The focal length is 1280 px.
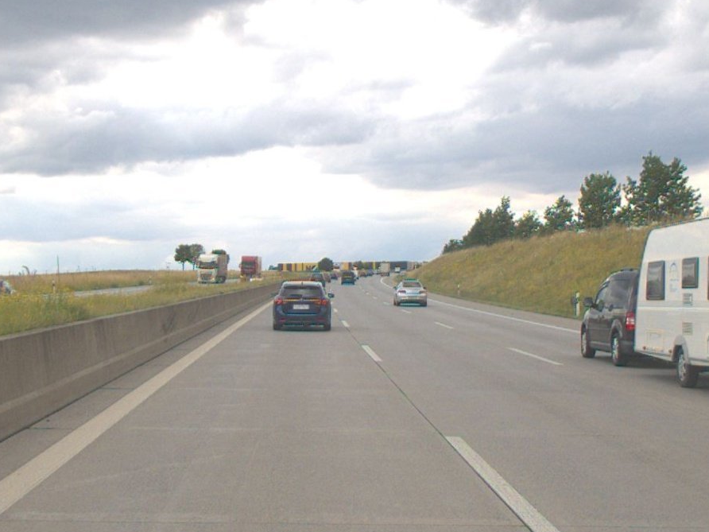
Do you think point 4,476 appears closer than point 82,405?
Yes

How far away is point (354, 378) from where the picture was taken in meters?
20.1

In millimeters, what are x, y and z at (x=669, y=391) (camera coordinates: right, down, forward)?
(4538, 1725, 18569)

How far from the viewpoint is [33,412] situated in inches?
531

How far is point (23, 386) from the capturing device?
43.7 feet

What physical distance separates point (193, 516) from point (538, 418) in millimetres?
7037

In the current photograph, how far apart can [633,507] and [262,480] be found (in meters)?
2.80

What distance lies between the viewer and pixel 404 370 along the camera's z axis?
2218 cm

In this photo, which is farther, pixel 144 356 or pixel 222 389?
pixel 144 356

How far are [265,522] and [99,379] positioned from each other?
10.3 metres

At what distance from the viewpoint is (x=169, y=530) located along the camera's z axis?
789 centimetres

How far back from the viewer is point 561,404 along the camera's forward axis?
16.5 m

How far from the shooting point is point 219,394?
681 inches

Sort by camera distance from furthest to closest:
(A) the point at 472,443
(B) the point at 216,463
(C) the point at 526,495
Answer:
(A) the point at 472,443 → (B) the point at 216,463 → (C) the point at 526,495

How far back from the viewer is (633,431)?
45.0 feet

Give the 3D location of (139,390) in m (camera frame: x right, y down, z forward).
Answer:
(-2.97, 1.64, 17.65)

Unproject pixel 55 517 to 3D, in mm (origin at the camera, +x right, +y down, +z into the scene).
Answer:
(-1937, 1548, 8255)

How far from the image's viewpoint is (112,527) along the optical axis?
26.0ft

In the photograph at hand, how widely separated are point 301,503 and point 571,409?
301 inches

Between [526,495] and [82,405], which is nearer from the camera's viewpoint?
[526,495]

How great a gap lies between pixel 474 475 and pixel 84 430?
4.59 meters

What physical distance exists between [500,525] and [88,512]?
8.83 feet

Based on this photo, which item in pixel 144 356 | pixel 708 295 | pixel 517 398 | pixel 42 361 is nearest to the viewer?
pixel 42 361
